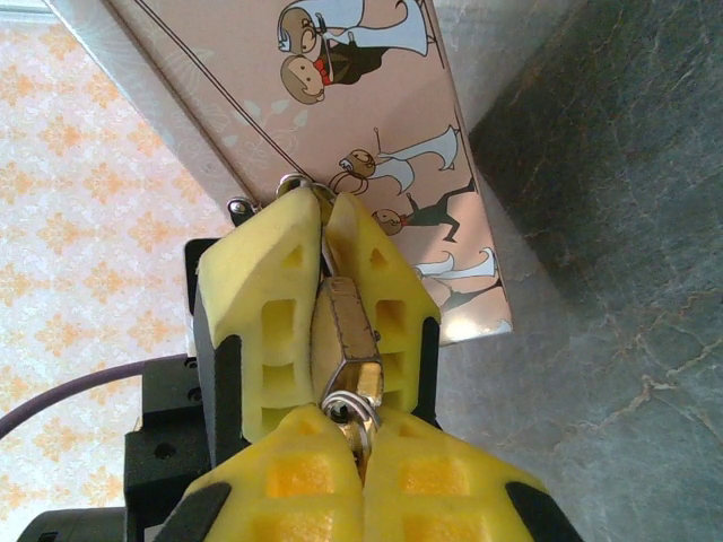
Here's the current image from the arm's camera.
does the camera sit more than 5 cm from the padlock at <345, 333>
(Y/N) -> Y
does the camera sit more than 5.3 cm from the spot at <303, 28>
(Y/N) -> Y
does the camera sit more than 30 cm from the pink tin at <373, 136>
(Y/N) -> N
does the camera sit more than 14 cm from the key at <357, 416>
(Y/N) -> N
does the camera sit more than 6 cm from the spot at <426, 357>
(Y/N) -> Y
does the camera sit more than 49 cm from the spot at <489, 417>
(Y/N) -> N
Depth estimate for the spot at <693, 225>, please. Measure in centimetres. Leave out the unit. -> 14.0
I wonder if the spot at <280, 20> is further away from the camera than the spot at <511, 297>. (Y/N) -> N
